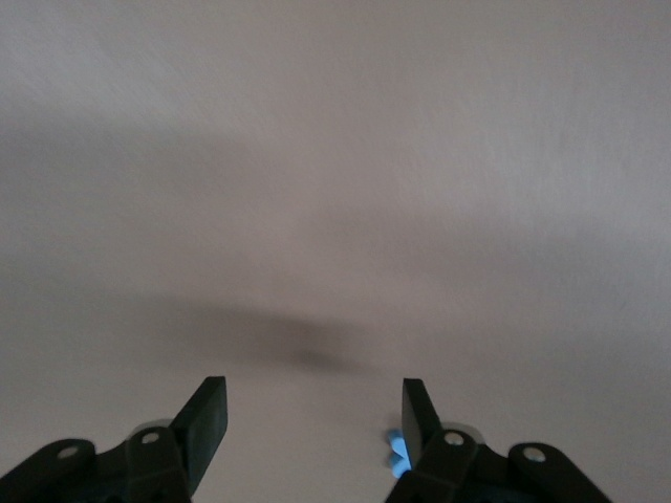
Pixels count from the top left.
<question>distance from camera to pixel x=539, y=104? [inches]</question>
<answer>7.2 inches</answer>
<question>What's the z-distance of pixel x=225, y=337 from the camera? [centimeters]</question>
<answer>20.0 centimeters</answer>
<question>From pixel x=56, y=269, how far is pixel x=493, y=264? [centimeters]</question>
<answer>20.7 centimeters</answer>
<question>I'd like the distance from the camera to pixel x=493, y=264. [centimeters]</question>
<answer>19.7 centimeters</answer>
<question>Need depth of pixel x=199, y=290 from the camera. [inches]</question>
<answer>7.6 inches</answer>
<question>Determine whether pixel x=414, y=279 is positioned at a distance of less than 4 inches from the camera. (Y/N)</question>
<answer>N</answer>
